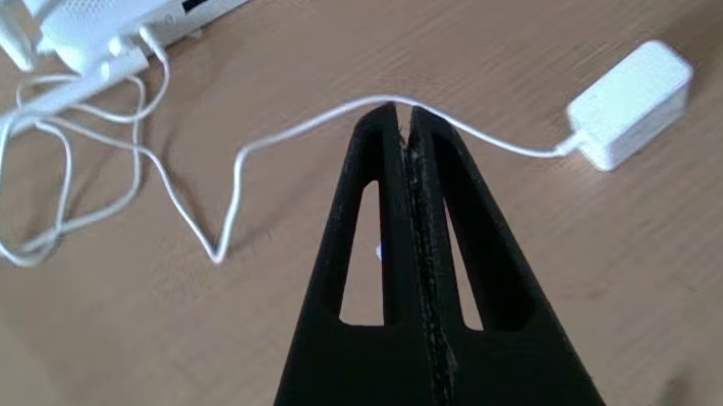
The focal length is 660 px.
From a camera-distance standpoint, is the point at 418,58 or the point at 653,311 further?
the point at 418,58

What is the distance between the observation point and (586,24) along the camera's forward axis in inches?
15.17

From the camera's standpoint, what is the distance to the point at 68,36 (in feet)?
1.275

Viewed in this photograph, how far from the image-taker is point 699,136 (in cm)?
34.4

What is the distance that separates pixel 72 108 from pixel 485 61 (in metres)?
0.252

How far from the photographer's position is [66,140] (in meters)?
0.385

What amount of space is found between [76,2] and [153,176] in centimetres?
12.6

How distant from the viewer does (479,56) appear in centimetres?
38.6

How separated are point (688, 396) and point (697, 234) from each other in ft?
0.253

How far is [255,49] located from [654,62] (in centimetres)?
23.0

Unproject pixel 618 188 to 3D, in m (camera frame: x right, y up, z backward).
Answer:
(0.130, 0.008, -0.338)

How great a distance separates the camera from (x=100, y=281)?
0.354m

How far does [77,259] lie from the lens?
358 millimetres

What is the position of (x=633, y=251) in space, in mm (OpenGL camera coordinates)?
(131, -23, -323)

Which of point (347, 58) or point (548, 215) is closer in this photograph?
point (548, 215)

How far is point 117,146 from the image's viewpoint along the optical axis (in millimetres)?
384

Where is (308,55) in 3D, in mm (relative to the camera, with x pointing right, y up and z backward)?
(-34, 92, -402)

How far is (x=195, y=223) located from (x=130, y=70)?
0.114 m

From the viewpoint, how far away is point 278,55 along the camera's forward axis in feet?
1.329

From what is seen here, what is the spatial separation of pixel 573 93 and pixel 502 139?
0.050 metres
